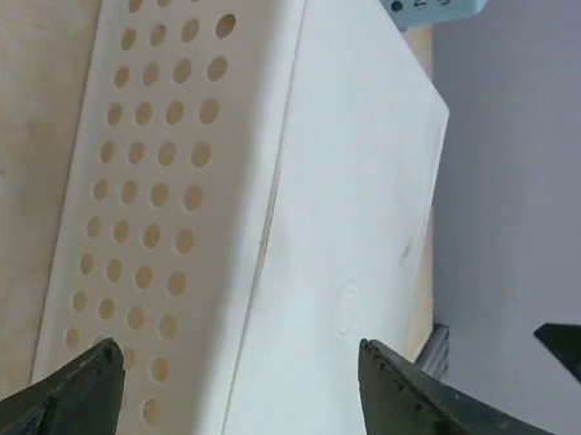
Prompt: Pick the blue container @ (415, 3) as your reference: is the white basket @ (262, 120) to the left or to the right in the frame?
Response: left

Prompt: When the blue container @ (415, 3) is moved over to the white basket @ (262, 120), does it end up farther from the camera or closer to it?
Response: closer

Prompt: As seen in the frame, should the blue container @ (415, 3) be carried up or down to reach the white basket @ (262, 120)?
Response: down

